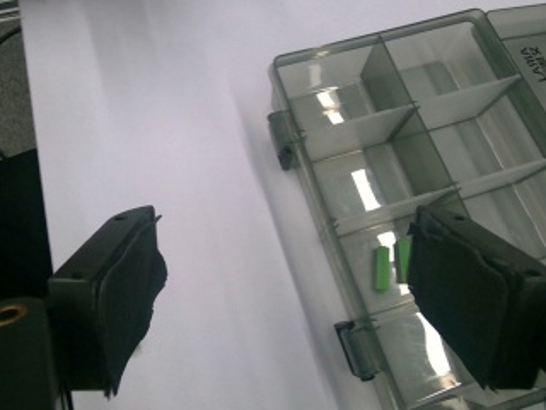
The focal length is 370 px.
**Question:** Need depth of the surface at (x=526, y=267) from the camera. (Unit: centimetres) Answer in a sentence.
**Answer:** The surface at (x=526, y=267) sits 6.8 cm from the camera.

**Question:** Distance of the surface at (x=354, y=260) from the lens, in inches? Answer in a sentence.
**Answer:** From the lens, the surface at (x=354, y=260) is about 8.5 in away.

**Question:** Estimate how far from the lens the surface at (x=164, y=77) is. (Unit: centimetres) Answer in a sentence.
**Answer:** The surface at (x=164, y=77) is at a depth of 24.3 cm.

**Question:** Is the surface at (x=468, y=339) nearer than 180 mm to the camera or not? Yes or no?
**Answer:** yes

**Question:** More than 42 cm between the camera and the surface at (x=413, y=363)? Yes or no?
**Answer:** no

